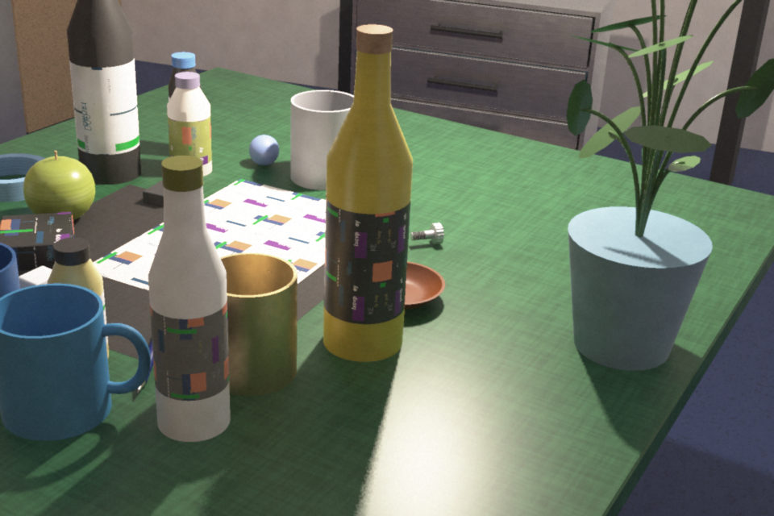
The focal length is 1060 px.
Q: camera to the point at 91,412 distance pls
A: 86.4 centimeters
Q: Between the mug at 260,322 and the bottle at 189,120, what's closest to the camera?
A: The mug
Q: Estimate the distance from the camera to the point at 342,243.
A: 93.3 centimeters
